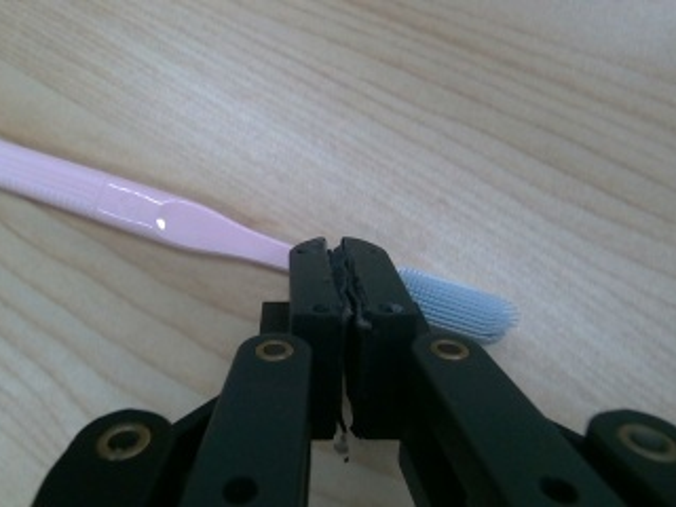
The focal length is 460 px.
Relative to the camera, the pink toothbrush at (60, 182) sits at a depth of 5 in.
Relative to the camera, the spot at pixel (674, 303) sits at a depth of 4 in.
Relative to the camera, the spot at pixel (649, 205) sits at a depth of 4 in.
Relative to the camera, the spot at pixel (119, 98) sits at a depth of 5 in.
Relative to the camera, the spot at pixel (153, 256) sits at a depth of 5 in.
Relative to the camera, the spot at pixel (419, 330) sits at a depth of 3 in.
